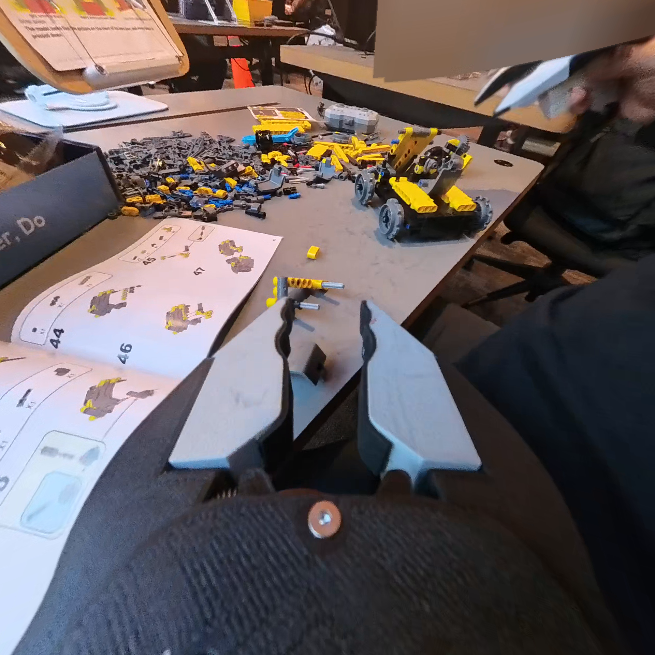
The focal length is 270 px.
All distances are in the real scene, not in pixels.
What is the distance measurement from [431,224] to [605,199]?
82.8 cm

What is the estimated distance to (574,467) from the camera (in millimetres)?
121

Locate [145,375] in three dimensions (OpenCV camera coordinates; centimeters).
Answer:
(-10.8, 2.8, 16.3)

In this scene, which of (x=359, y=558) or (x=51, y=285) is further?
(x=51, y=285)

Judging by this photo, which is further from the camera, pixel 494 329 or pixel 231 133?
pixel 231 133

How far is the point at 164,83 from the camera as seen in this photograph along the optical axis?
1.811 meters

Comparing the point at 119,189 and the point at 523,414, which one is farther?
the point at 119,189

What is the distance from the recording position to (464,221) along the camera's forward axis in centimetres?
30.2

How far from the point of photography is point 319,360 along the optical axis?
17.6cm

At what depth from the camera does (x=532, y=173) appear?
49.7 cm

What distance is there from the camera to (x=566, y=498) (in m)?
0.117

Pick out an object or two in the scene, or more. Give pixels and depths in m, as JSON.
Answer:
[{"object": "dark box", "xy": [53, 209], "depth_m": 0.229}, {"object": "lone yellow stud", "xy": [313, 252], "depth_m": 0.266}, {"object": "open instruction booklet", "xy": [142, 311], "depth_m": 0.188}, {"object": "small yellow beam assembly", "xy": [301, 283], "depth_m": 0.216}, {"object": "grey table", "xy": [340, 227], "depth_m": 0.314}]

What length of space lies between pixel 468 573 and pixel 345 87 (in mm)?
955

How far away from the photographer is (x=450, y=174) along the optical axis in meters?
0.277

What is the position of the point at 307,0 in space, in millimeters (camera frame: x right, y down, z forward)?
(-194, -3187, 2678)

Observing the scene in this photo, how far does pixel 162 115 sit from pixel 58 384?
0.605 meters

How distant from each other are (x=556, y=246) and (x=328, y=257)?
3.124 feet

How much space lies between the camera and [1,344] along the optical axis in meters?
0.161
